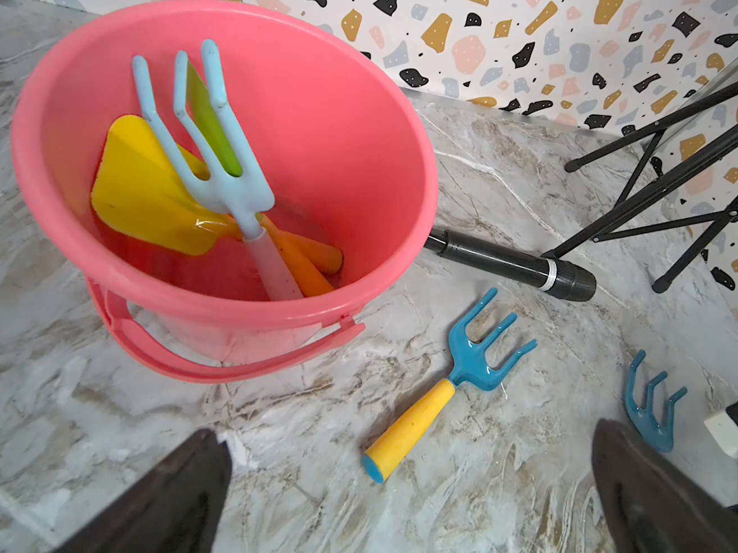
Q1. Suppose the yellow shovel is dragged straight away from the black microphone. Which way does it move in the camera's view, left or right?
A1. left

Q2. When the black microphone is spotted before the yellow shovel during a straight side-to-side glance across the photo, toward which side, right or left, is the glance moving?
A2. left

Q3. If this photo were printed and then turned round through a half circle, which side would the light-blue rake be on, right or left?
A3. right

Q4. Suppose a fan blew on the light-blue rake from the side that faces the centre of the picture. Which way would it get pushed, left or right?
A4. left

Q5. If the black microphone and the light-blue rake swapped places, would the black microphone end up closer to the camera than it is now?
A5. yes

